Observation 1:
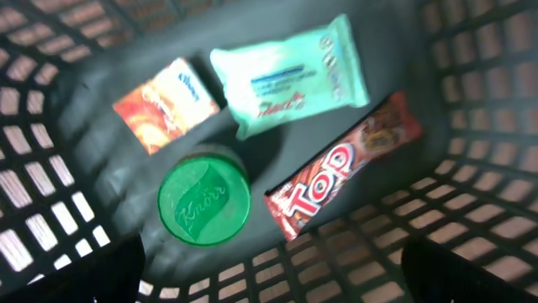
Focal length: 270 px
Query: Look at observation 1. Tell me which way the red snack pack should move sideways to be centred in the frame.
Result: Left
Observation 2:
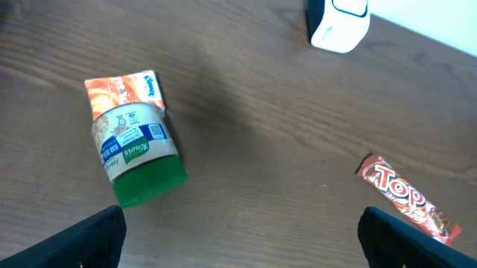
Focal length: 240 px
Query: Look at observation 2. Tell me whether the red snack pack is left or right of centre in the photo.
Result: Right
